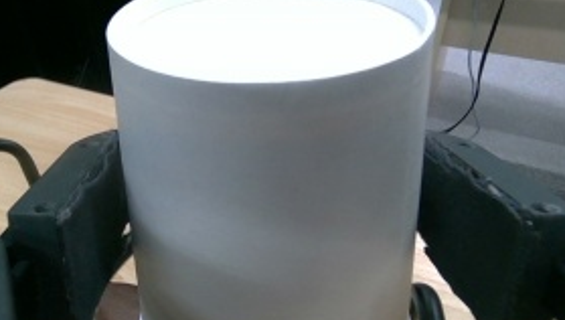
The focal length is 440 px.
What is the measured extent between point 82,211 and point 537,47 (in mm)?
1426

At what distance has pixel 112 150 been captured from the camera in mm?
84

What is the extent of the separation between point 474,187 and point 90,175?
68mm

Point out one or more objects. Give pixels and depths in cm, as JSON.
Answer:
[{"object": "smooth white cup", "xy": [272, 144], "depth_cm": 6.0}]

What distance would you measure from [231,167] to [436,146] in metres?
0.049

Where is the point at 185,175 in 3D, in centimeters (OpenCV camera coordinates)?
(-1.5, 0.2, 6.4)

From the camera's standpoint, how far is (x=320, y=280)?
7.2 cm

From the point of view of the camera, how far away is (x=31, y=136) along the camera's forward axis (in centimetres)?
40.1

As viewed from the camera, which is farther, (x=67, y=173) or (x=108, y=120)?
(x=108, y=120)

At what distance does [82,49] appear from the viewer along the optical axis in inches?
53.43

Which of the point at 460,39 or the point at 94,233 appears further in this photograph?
the point at 460,39

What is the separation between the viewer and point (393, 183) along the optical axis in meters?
0.073

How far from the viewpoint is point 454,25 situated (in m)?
1.308

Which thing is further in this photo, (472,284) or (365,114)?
(472,284)

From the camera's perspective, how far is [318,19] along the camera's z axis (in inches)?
2.90

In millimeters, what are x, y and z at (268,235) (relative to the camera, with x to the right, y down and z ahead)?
(-2, 11, 67)

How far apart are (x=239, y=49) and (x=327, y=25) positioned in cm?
1.6

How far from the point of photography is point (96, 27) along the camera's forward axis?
1.336 metres
